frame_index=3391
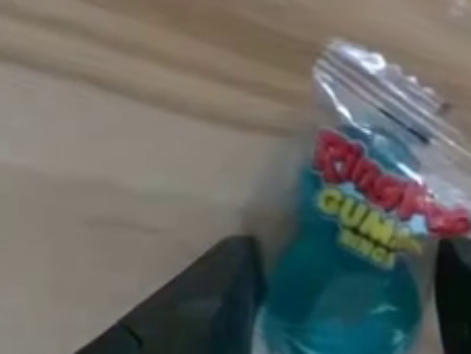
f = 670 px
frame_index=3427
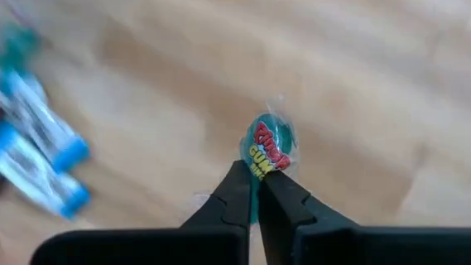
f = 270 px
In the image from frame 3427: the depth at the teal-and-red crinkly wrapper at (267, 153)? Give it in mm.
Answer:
The depth is 97 millimetres.
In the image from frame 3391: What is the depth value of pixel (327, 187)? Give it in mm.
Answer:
Looks like 101 millimetres.
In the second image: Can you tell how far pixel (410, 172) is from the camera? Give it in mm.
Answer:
Somewhere near 219 millimetres.
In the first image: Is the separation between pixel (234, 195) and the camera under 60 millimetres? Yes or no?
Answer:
No.
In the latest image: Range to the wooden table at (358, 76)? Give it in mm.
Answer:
It's roughly 219 millimetres from the lens.
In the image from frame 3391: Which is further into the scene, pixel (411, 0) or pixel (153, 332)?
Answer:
Farther: pixel (411, 0)
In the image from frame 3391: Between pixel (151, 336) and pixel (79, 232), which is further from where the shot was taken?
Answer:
Pixel (79, 232), by depth.
